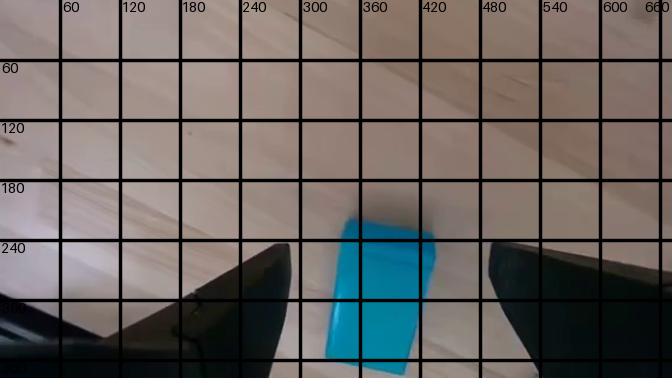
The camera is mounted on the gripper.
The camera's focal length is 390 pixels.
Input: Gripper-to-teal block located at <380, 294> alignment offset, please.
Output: 0.3 centimetres left and 3.1 centimetres down should do it.
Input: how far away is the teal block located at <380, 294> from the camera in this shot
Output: 14.7 centimetres from the camera.
